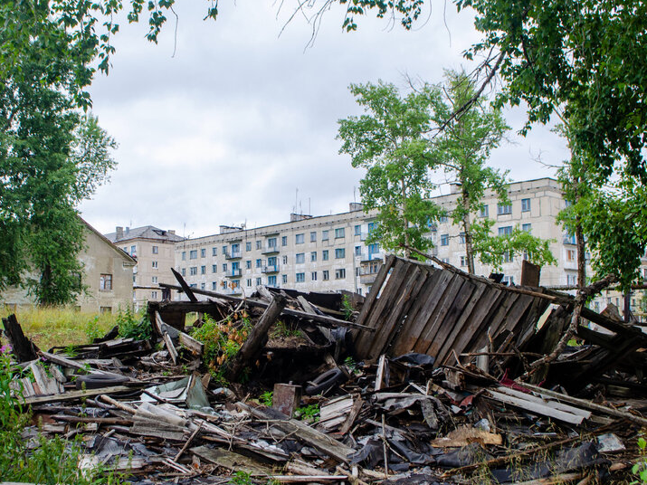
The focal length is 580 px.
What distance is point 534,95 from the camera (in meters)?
7.82

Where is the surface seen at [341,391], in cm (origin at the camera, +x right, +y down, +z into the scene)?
(23, 203, 793)

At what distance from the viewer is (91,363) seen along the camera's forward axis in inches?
351

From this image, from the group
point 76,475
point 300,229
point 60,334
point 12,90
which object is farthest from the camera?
point 300,229

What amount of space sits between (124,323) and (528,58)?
820cm

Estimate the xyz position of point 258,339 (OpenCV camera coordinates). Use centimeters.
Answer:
(-96, 142, 833)

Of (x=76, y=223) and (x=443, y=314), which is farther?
(x=76, y=223)

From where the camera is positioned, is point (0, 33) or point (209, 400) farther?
point (209, 400)

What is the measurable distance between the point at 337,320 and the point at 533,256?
20.7 metres

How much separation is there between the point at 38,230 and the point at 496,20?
25.3 meters

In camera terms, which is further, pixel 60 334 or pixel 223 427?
pixel 60 334

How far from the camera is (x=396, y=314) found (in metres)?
9.08

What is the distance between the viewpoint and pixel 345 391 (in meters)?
7.88

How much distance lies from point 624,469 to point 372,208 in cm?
2710

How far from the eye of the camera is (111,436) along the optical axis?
19.6 ft

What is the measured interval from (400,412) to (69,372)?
4.96 meters

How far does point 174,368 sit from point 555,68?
668cm

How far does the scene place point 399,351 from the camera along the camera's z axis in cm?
899

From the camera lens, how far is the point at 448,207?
57478 millimetres

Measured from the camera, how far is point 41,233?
86.4 feet

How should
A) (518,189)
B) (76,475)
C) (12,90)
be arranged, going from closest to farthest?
(76,475)
(12,90)
(518,189)

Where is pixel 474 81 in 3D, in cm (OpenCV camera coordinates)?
(200, -215, 807)

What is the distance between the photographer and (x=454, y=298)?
8.54 meters
